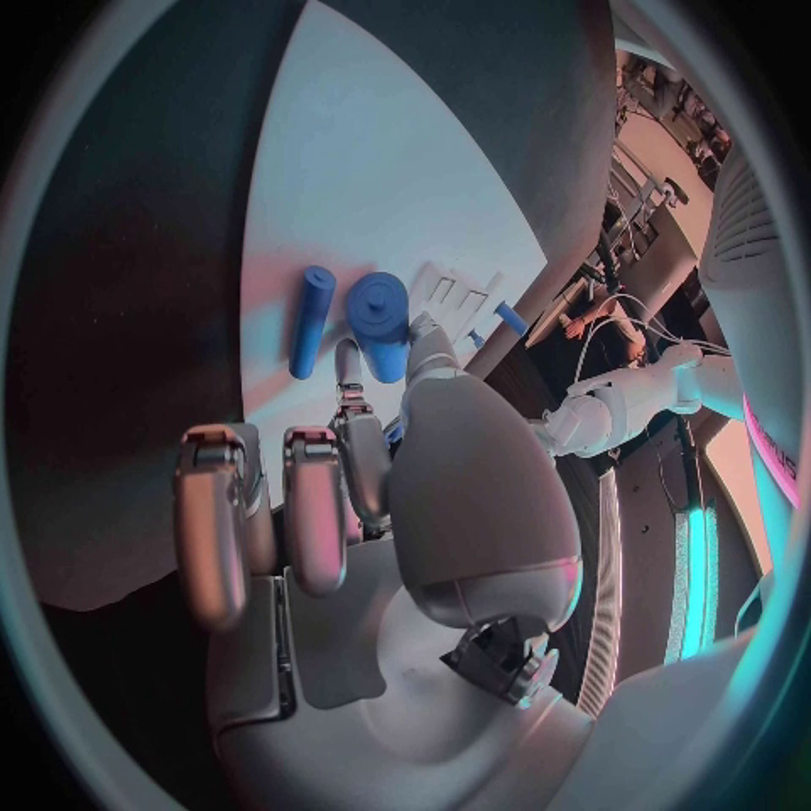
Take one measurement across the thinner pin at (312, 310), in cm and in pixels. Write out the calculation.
Actual span ~ 4.9 cm
Endpoints: (297, 379), (322, 267)
Span in the image = sqrt((322 - 297)**2 + (379 - 267)**2) = 115 px
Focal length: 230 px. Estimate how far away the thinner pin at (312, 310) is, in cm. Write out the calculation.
Distance from the camera = focal length * actual span / span in the image = 230 * 4.9 / 115 = 9.8 cm
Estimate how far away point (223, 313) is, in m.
0.076
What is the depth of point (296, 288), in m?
0.090
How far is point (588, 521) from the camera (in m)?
1.763
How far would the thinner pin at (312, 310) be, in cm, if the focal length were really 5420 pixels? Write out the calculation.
Distance from the camera = focal length * actual span / span in the image = 5420 * 4.9 / 115 = 230.9 cm
